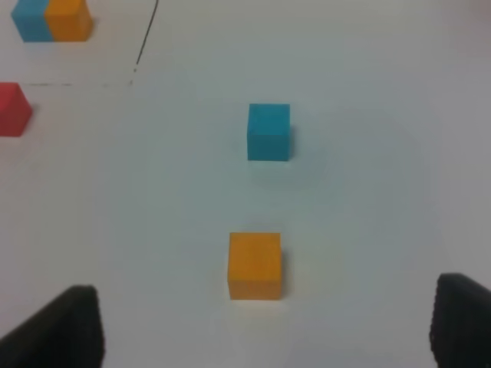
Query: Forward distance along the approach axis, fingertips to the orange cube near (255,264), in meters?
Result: Approximately 0.174 m.
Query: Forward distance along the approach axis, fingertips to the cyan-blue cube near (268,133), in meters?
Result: Approximately 0.274 m.
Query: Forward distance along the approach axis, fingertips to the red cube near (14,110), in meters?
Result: Approximately 0.316 m.
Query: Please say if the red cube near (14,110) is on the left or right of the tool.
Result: Confirmed: left.
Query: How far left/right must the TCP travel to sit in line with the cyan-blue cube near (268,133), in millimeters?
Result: Something like 24 mm right.
